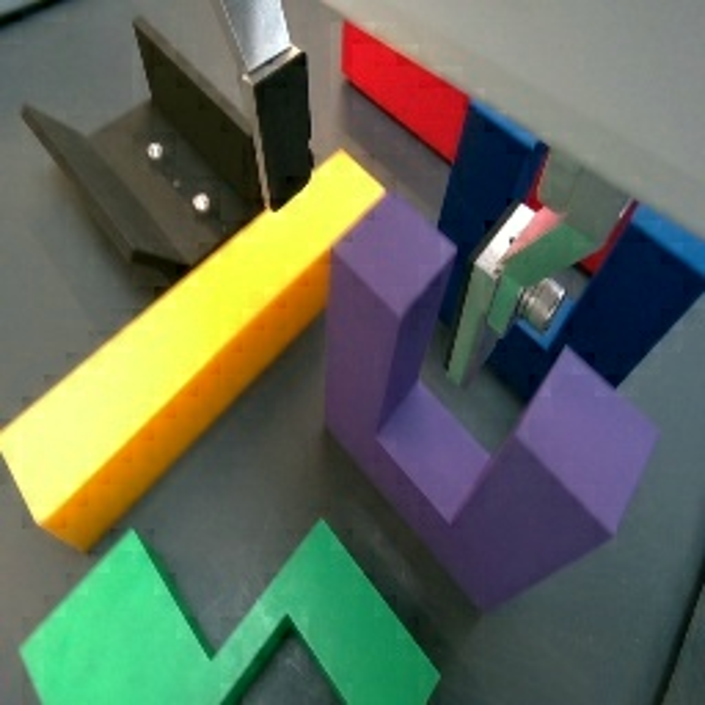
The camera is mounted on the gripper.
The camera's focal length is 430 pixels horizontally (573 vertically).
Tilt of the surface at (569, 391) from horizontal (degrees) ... 0
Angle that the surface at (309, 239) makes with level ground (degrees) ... 0
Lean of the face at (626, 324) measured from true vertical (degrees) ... 1
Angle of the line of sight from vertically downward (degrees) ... 33
